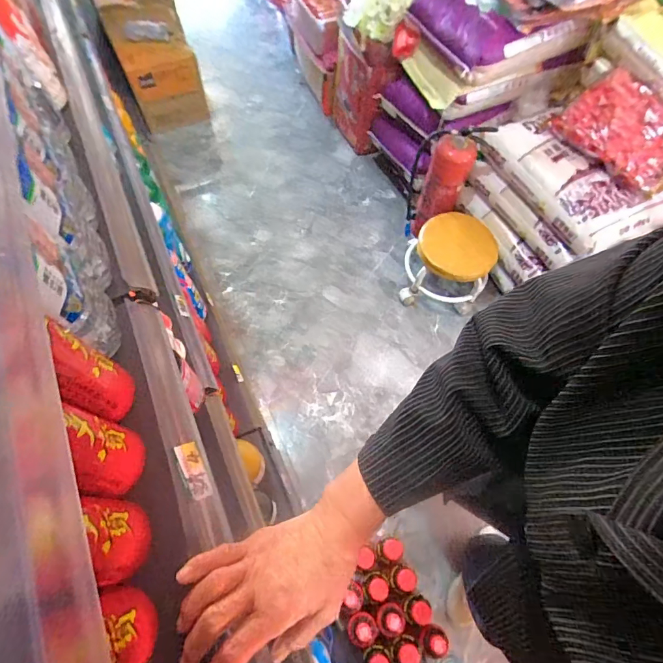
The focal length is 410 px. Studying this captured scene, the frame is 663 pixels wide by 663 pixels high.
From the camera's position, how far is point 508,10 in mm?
1116

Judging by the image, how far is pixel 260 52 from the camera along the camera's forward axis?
2078 mm

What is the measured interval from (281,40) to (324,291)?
148.6cm

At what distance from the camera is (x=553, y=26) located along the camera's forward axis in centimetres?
109.8

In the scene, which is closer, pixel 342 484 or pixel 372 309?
pixel 342 484

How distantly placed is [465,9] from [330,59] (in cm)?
67.9

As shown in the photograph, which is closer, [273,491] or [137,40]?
[273,491]

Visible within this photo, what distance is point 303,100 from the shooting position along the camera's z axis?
185.2 cm

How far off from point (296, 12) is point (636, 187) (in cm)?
141.4

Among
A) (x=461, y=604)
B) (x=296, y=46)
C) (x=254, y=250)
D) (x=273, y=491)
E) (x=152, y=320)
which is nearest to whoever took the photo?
(x=152, y=320)

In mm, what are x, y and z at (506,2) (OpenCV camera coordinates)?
(480, -904, 1130)

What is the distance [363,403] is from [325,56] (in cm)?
139.5

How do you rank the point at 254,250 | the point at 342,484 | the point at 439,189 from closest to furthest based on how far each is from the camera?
the point at 342,484 < the point at 439,189 < the point at 254,250

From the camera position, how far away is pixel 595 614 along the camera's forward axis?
0.824 feet

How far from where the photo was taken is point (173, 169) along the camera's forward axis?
1.734m

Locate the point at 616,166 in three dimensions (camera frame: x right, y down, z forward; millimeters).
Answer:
(747, -433, 1078)

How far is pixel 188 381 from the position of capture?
713 millimetres

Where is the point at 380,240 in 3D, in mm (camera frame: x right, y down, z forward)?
(184, -339, 1535)

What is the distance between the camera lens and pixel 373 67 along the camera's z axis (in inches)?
55.12

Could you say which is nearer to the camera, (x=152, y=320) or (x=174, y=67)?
(x=152, y=320)

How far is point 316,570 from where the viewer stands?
0.321 m

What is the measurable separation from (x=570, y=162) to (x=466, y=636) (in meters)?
1.263

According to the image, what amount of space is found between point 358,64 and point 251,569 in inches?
61.17
